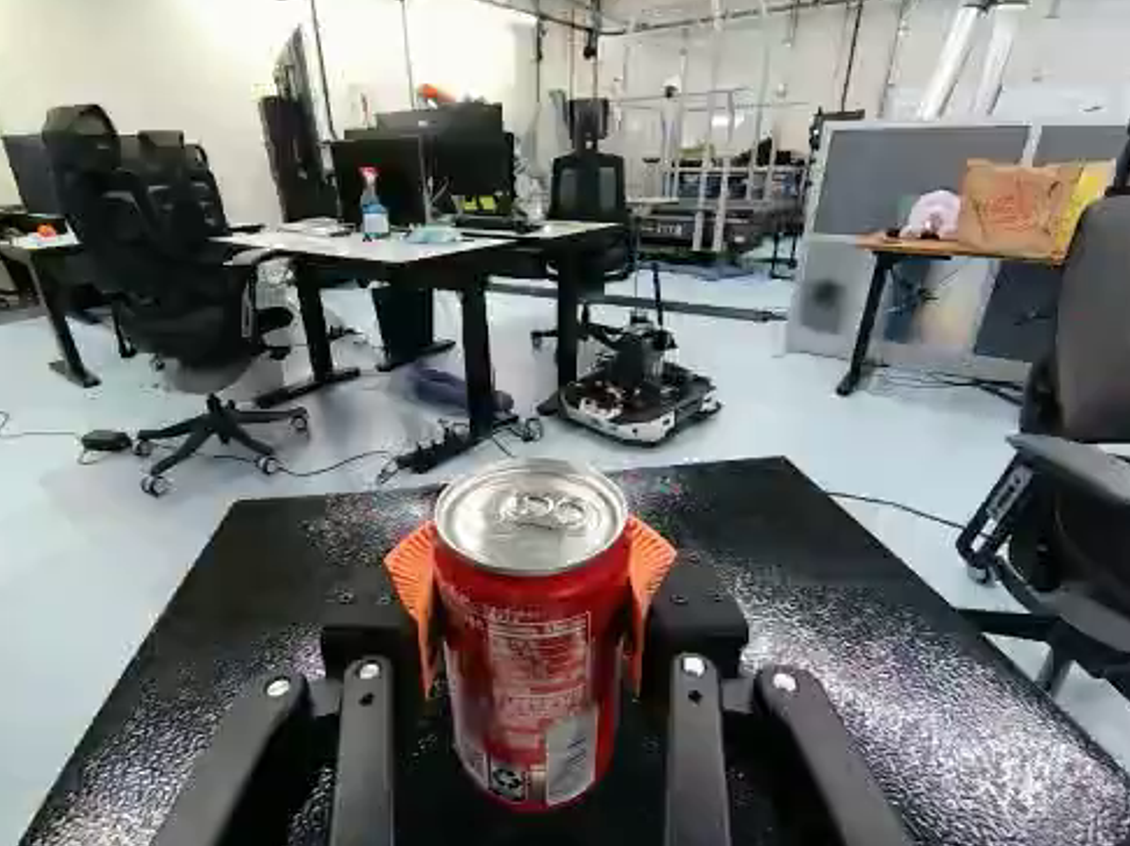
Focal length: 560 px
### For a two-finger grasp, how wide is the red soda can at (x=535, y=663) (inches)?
Close to 2.0 in.

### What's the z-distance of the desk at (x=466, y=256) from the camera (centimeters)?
Estimated at 184.7 cm.

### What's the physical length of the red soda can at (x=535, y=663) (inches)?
Roughly 4.5 in at its longest.

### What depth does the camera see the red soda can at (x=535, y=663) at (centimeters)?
It's 14.9 cm away.

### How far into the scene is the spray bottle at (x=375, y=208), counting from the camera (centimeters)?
Looks like 199.2 cm.

